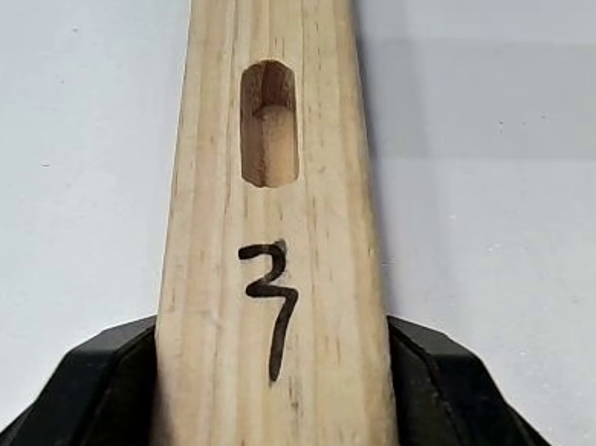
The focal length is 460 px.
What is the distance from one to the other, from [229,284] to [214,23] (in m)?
0.074

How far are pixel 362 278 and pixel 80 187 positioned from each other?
0.275ft

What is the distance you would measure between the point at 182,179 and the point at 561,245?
9.7 centimetres

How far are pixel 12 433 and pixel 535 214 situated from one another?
12.7 centimetres

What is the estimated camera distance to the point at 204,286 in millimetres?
84

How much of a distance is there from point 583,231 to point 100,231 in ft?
0.414

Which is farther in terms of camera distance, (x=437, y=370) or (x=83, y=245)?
(x=83, y=245)

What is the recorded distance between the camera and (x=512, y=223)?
0.126m

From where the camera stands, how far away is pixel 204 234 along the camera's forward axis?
91 mm

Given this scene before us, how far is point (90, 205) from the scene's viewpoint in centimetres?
12.3

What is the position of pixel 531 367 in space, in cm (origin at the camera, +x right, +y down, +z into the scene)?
(5.4, 3.4, 10.6)

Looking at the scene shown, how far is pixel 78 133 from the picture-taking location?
13.5 cm

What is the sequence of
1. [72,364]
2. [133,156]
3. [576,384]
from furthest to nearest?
[133,156] > [576,384] > [72,364]

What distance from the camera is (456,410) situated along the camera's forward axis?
0.197ft

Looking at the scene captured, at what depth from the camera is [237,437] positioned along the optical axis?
2.72 inches

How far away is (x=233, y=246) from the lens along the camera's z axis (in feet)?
0.294

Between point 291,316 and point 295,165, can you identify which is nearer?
point 291,316

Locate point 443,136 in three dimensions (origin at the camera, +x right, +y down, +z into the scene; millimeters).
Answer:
(42, -24, 141)

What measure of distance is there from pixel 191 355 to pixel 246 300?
1.4 cm

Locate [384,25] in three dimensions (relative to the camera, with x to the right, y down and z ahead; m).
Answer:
(0.028, -0.063, 0.164)

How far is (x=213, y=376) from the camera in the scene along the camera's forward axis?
0.245 ft

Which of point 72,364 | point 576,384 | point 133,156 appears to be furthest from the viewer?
point 133,156
